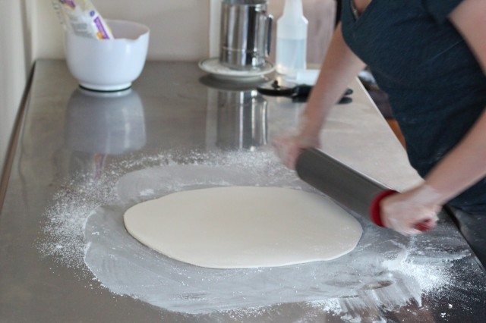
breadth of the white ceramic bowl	0.22m
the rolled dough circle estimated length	0.47m
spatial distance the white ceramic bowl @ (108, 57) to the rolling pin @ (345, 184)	0.94m
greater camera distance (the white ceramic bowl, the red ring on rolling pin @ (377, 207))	the white ceramic bowl
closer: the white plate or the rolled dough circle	the rolled dough circle
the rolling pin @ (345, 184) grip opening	0.07m
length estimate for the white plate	0.21m
